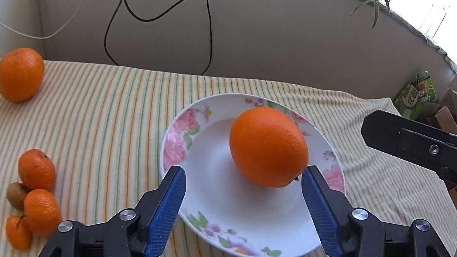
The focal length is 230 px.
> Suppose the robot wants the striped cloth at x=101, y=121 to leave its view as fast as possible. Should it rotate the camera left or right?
right
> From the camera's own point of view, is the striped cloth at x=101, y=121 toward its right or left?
left
